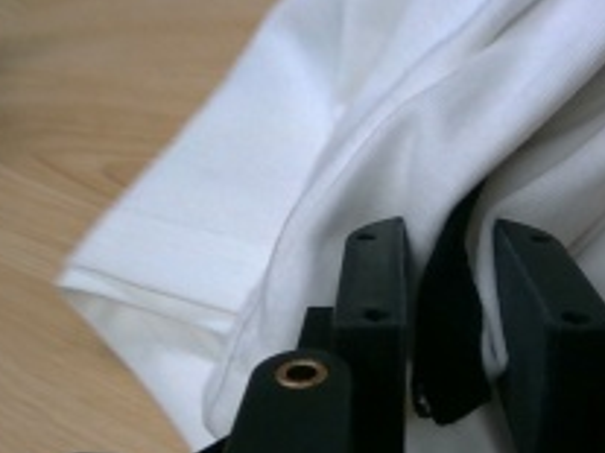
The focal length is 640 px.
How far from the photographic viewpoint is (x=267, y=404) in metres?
0.064

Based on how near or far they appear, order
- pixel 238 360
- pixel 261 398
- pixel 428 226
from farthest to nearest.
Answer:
pixel 238 360, pixel 428 226, pixel 261 398

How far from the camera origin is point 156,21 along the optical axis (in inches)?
11.93

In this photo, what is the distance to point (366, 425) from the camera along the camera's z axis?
0.075 metres

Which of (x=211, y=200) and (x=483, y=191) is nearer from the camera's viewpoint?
(x=483, y=191)

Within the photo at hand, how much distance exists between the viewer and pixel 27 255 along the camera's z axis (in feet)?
0.774

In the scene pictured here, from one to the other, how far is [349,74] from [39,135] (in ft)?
0.550

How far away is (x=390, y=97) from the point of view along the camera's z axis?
126mm

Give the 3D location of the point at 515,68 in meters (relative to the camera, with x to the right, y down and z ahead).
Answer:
(0.036, -0.027, 0.103)

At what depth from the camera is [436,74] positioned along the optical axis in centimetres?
11.9

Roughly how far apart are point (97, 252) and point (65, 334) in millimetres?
30

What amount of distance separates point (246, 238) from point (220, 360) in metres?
0.036

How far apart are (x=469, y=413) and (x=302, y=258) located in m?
0.038

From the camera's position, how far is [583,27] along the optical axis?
0.098 metres

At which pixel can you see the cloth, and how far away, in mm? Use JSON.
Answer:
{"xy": [586, 68], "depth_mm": 97}

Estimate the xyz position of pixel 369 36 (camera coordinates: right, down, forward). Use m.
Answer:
(0.019, -0.051, 0.171)

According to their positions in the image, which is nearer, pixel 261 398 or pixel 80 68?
pixel 261 398

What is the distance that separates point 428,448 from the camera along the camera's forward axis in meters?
0.104
